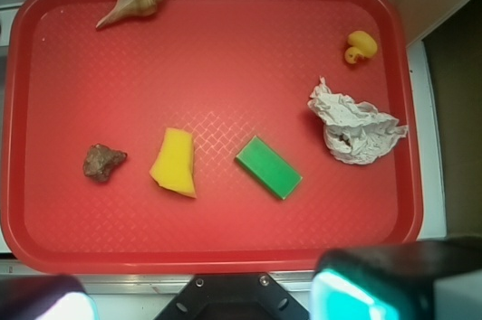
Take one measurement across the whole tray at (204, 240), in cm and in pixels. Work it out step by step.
True span ≈ 40.6 cm
Opposite edges: (4, 124), (414, 124)
Span in pixels = 414 - 4 = 410 px
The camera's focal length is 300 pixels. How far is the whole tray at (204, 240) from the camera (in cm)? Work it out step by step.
Depth = focal length * true span / span in pixels = 300 * 40.6 / 410 = 29.7 cm
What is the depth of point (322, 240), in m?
0.288
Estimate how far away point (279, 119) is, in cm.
29.7
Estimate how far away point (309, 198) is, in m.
0.291
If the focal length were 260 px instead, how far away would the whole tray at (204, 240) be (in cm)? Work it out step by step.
Depth = focal length * true span / span in pixels = 260 * 40.6 / 410 = 25.7 cm
